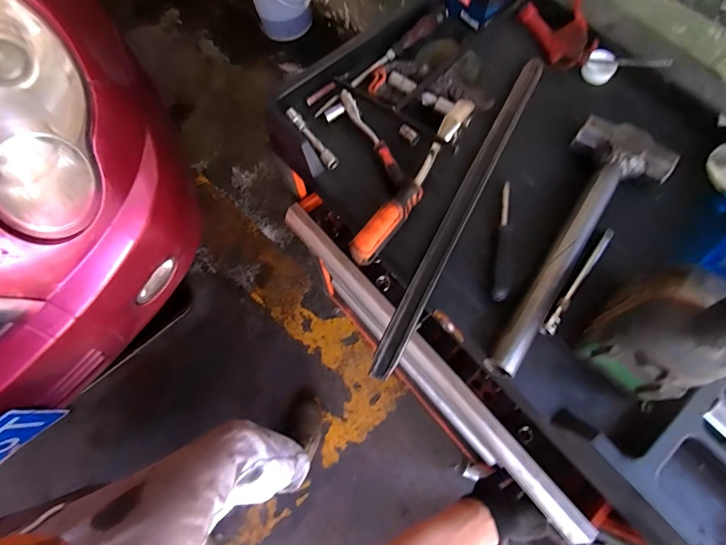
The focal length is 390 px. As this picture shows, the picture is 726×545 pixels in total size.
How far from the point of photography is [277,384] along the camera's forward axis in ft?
4.020

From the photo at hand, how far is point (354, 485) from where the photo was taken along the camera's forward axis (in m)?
1.134

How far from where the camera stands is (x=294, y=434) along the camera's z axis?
113.1cm

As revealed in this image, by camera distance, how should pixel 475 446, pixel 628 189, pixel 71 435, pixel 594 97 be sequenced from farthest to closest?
1. pixel 71 435
2. pixel 475 446
3. pixel 594 97
4. pixel 628 189

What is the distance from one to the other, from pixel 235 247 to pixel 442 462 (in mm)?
965

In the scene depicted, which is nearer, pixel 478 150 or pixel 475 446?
pixel 478 150

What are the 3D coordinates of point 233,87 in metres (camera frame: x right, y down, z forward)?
(-0.549, -0.784, 1.657)

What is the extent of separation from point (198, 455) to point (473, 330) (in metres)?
0.520

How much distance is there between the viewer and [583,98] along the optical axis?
1.766 feet

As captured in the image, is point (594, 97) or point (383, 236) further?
point (594, 97)

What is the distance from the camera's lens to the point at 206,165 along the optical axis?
149.1 cm

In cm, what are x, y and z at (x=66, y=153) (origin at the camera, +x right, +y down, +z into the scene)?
(-47.1, -18.9, 62.1)

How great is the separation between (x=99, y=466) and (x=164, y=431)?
0.573ft

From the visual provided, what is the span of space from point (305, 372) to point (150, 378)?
1.558ft

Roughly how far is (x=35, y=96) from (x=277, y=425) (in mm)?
944

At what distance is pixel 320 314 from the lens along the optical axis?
1.286 metres

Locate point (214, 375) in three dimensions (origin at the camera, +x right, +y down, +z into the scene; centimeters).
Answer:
(-47.1, 32.6, 124.0)

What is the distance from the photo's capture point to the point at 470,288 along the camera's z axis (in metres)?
0.438

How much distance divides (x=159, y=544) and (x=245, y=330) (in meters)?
0.825

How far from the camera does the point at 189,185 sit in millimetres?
1048

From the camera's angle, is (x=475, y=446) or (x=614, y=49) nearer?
(x=614, y=49)

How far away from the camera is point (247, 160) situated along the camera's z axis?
152.1cm

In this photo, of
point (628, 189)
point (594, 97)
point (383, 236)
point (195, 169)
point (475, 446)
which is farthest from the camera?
point (195, 169)
